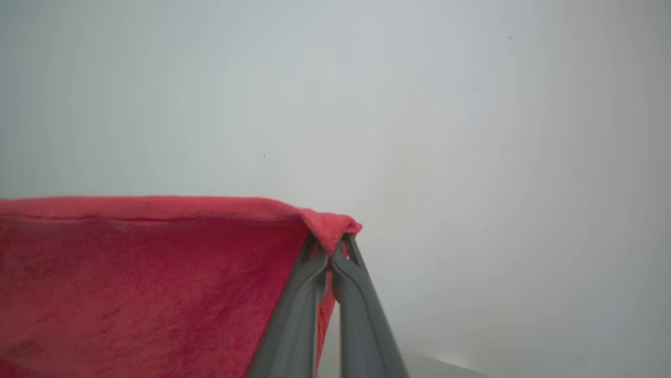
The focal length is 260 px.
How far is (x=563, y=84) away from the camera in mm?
501

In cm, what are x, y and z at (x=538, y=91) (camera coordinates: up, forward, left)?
(24.5, 51.2, -42.2)

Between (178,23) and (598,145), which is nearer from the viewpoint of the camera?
(598,145)

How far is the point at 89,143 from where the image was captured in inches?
29.43

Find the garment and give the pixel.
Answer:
(330,222)

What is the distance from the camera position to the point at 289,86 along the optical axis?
609mm

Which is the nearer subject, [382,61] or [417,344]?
[382,61]

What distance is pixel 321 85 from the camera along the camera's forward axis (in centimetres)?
59.4

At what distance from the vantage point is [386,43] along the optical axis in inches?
21.75

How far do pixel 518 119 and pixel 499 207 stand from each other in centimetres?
18.9

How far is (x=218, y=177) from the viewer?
2.246 ft

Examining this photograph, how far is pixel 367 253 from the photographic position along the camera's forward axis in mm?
645

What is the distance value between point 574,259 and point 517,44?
48.4 centimetres

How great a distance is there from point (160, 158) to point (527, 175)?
926 millimetres

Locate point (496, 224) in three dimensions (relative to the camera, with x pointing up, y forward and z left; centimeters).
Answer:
(-3.5, 57.8, -37.0)

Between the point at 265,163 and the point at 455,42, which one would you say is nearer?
the point at 455,42

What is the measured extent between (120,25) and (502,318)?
126.2cm

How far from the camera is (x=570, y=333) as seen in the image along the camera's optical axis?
59.0 cm
